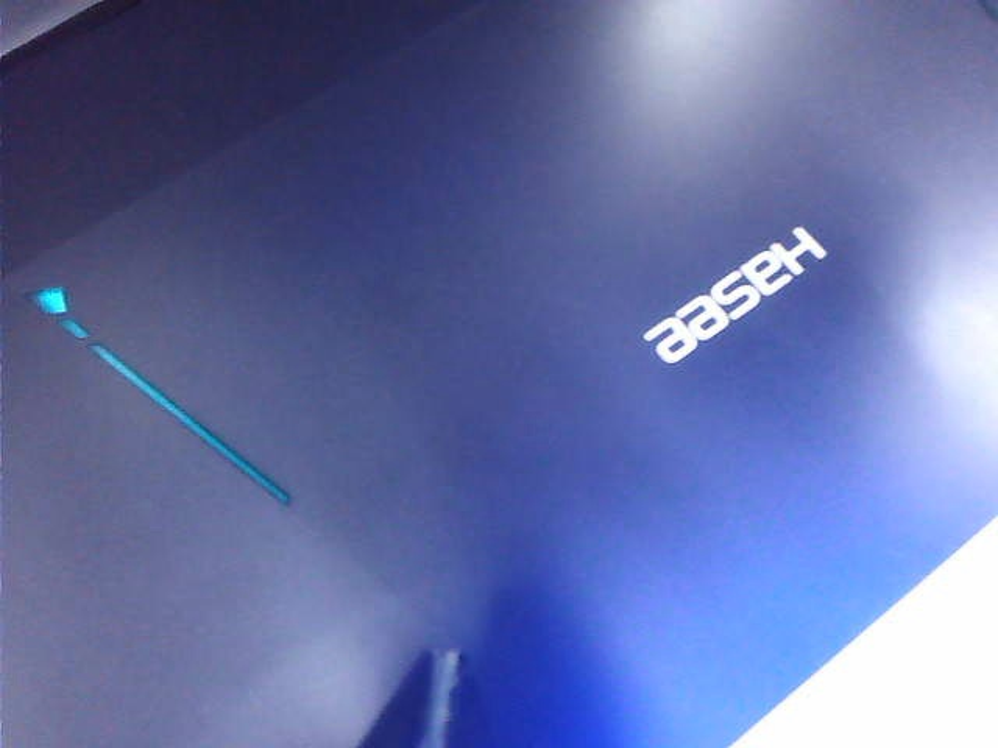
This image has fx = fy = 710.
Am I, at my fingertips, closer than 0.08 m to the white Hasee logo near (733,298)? Nope
